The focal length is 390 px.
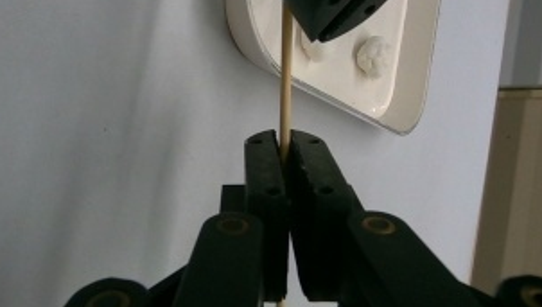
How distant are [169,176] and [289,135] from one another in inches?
2.03

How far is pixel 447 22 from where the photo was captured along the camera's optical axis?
298 millimetres

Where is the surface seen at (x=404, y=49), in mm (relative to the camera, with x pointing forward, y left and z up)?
(234, -79, 62)

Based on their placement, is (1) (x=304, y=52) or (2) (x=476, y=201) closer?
(1) (x=304, y=52)

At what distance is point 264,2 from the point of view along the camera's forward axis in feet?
0.482

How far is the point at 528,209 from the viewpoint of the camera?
134.6cm

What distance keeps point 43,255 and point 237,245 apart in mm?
67

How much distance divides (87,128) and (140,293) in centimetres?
6.6

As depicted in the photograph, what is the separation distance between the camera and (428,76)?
0.748 feet

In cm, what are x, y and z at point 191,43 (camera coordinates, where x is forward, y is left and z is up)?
(12.6, 2.6, 3.6)

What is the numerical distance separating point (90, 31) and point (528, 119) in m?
1.588

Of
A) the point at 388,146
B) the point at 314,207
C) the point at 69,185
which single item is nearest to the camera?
the point at 314,207

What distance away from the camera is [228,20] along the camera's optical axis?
133 millimetres

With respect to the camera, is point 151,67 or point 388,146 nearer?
point 151,67

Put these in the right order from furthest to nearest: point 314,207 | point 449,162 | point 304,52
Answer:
point 449,162 → point 304,52 → point 314,207

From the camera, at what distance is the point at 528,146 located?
54.06 inches

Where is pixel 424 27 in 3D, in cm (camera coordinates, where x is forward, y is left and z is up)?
(23.2, -9.0, 7.4)

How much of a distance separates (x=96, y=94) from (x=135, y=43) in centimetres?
1.9

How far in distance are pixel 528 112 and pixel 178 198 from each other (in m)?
1.564

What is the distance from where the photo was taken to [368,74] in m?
0.199

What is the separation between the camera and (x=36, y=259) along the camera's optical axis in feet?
0.318

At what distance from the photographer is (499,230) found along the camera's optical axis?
1379 millimetres

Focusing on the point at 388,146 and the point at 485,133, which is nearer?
the point at 388,146
